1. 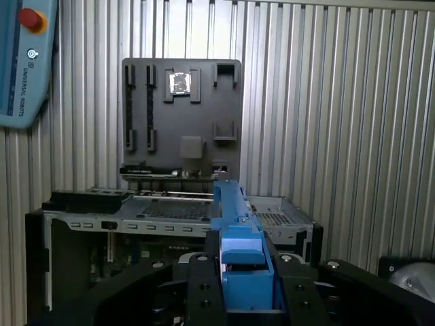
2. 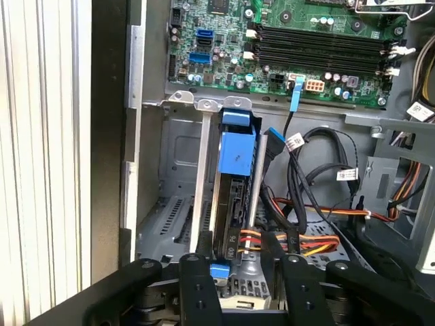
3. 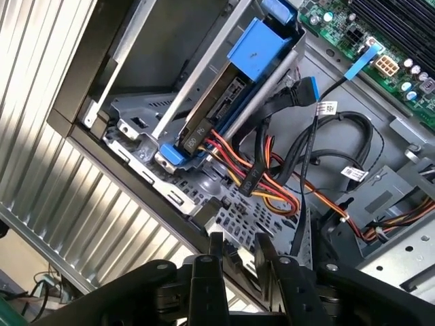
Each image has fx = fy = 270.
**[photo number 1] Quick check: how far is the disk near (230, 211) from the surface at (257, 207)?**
29 cm

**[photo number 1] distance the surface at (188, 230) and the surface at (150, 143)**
19 cm

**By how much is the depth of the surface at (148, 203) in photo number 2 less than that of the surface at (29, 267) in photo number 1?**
5 cm

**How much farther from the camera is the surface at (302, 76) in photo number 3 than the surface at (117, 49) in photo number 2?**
14 cm

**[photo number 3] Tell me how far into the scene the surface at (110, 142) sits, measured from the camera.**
18 cm

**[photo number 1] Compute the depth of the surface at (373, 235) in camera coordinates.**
51 cm

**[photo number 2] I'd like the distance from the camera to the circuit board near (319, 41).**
28 cm

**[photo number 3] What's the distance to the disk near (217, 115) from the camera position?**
17 cm

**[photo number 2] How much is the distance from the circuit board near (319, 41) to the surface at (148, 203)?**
25 cm

